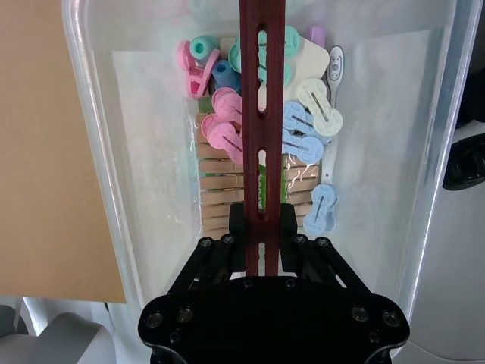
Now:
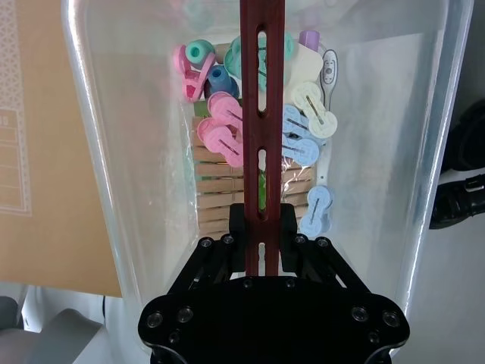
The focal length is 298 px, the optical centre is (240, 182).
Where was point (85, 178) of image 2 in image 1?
[49, 181]
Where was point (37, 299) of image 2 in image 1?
[37, 298]
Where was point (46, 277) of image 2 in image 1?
[31, 287]
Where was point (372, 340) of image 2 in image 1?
on the gripper
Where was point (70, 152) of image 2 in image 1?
[26, 153]
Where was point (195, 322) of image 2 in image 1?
on the gripper
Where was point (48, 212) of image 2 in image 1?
[17, 221]
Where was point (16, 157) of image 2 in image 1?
out of view
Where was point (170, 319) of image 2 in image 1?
on the gripper
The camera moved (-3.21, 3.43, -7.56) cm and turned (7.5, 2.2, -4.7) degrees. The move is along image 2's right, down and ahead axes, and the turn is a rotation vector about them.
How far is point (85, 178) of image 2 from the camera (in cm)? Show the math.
Same point in image 1: (49, 181)
Lens distortion: small
Without the rotation = (49, 181) rotated by (-7.5, -2.2, 4.7) degrees = (31, 204)
Disparity in x = 31 - 85 = -54 px
Pixels from centre = 31 - 240 = -209 px
Depth = (focal length × move right - pixels from centre × move ahead) / disparity = (298 × (-3.21) - (-209) × (-7.56)) / (-54) = (-956.58 - 1580.04) / (-54) = -2536.62 / (-54) = 47.0 cm
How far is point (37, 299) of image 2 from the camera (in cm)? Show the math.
Same point in image 1: (37, 298)
Lens distortion: small
Without the rotation = (37, 298) rotated by (-7.5, -2.2, 4.7) degrees = (-5, 330)
Disparity in x = -5 - 37 = -42 px
Pixels from centre = -5 - 240 = -245 px
Depth = (focal length × move right - pixels from centre × move ahead) / disparity = (298 × (-3.21) - (-245) × (-7.56)) / (-42) = (-956.58 - 1852.2) / (-42) = -2808.78 / (-42) = 66.9 cm
